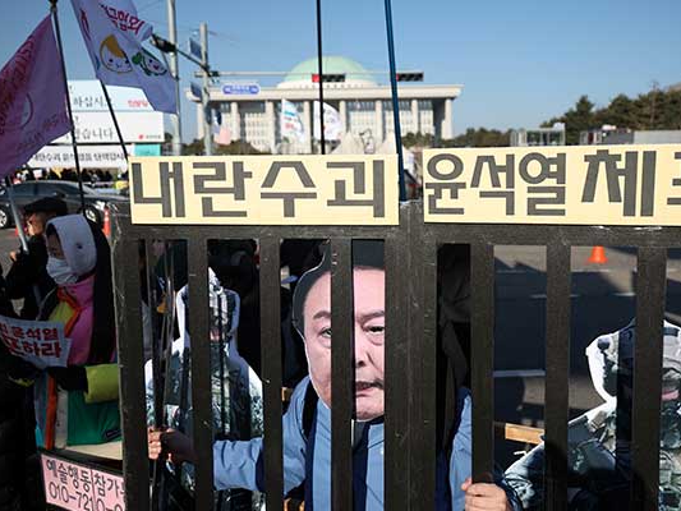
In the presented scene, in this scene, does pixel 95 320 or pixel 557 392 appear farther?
pixel 95 320

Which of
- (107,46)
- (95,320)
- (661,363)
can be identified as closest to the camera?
(661,363)

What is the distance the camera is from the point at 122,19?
3.81m

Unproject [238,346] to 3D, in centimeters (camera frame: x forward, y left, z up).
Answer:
(271, 42, -37)

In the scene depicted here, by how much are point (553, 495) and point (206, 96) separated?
25.2 metres

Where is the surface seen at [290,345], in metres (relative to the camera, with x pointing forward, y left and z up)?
(2.31, 0.17, -0.32)

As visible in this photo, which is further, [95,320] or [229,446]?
[95,320]

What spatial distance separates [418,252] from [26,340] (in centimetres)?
192

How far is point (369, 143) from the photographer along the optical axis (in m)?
27.7

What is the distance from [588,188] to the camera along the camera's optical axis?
111 centimetres

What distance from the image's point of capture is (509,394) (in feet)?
16.3

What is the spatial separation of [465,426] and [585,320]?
5998mm

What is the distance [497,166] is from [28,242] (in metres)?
4.44

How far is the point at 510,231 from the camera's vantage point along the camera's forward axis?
1172 mm

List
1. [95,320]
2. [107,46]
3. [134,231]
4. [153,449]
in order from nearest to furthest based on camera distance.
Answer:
[134,231] < [153,449] < [95,320] < [107,46]

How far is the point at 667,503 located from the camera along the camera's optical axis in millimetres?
1433

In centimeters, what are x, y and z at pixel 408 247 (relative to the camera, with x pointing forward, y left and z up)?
(122, -13, 2)

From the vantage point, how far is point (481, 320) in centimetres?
119

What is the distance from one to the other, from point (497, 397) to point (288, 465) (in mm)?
3477

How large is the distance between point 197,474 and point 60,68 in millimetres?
2521

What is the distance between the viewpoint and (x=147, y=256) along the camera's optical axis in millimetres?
1482

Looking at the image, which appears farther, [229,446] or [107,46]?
[107,46]

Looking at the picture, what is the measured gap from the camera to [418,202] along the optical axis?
4.00 ft
